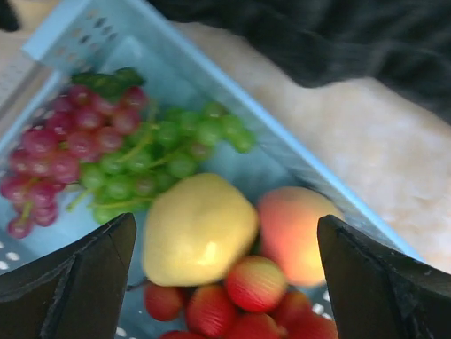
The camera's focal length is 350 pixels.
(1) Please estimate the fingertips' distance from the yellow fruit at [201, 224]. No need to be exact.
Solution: About 0.08 m
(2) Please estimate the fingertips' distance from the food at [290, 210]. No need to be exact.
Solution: About 0.10 m
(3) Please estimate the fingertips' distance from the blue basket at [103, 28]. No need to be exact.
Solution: About 0.16 m
